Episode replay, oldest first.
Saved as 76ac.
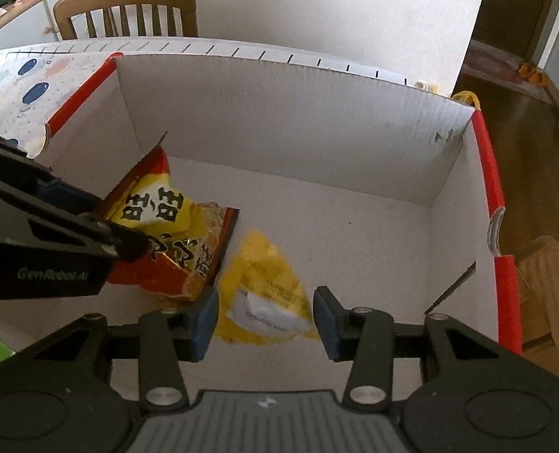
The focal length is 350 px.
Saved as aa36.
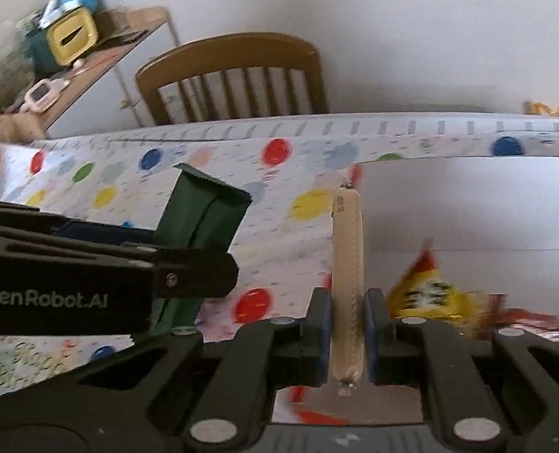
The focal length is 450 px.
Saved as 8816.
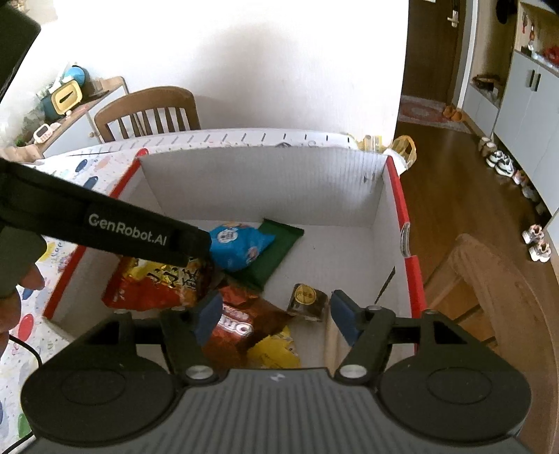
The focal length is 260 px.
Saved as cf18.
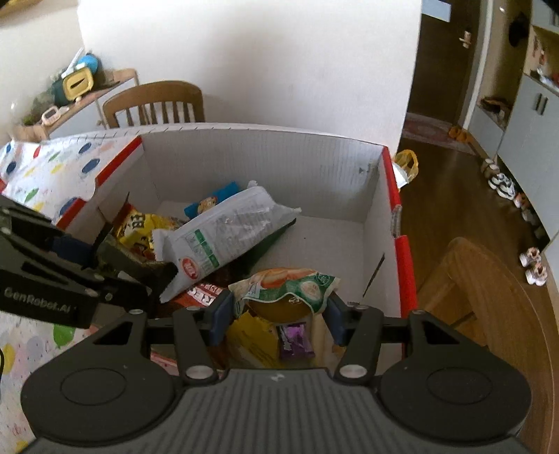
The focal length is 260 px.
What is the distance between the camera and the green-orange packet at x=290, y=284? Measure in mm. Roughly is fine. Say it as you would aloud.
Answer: One hundred twenty-three millimetres.
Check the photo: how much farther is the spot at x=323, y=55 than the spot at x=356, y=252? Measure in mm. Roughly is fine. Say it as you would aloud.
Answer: Five hundred seventy-eight millimetres.
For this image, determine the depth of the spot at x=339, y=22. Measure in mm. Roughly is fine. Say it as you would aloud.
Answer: Seven hundred twenty-five millimetres.
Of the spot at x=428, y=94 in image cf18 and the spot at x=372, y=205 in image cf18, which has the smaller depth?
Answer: The spot at x=372, y=205 in image cf18.
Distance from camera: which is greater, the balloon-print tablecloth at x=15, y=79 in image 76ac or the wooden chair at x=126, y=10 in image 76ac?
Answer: The wooden chair.
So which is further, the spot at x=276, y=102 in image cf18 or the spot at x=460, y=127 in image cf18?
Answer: The spot at x=460, y=127 in image cf18.
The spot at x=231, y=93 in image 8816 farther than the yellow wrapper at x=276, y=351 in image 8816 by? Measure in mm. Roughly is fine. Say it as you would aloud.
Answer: Eight hundred forty-five millimetres.
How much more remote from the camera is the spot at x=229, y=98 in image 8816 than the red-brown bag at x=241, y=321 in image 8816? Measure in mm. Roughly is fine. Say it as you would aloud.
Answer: Eight hundred fifty-three millimetres.
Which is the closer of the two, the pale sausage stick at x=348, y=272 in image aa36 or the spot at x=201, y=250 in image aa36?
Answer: The pale sausage stick at x=348, y=272 in image aa36.
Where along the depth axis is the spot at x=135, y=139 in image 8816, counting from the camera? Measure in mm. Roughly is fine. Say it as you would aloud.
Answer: Five hundred eighteen millimetres.
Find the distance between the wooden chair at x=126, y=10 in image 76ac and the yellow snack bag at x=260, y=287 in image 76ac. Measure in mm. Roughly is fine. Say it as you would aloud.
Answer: Nine hundred twelve millimetres.
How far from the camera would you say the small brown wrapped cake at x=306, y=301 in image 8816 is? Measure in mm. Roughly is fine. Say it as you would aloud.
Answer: Two hundred twenty-three millimetres.
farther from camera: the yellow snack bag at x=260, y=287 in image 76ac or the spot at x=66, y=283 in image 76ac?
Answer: The yellow snack bag at x=260, y=287 in image 76ac.
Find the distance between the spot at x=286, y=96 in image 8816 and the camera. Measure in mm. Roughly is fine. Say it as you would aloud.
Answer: One thousand eleven millimetres.
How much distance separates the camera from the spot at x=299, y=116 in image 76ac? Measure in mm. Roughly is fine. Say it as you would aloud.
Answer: Two hundred forty-one millimetres.
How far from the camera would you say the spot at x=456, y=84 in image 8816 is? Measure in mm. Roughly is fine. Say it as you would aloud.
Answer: One thousand eight hundred forty millimetres.
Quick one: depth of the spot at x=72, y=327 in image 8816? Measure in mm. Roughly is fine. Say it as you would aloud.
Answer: One hundred sixty-six millimetres.
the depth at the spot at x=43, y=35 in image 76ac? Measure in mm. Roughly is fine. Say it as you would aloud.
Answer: Seven hundred fifty-three millimetres.
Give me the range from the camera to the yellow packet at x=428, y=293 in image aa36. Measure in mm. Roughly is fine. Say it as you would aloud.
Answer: Two hundred eighty-nine millimetres.
